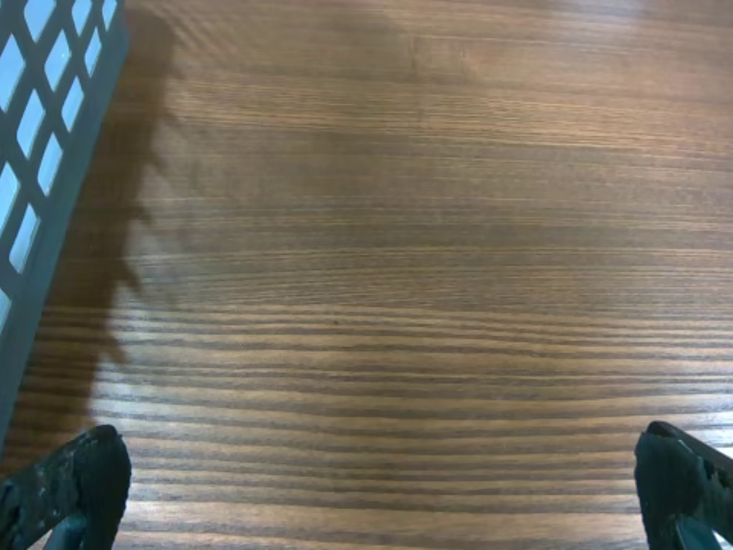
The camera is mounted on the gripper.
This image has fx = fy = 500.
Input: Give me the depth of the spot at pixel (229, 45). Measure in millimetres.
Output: around 334 millimetres
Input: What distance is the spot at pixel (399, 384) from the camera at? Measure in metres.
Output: around 0.230 metres
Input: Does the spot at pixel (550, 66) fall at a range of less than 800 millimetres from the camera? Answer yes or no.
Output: yes
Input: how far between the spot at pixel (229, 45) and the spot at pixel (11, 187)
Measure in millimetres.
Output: around 199 millimetres
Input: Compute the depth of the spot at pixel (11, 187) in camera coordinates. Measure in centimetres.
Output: around 18.2 centimetres
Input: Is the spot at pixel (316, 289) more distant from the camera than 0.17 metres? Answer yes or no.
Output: yes
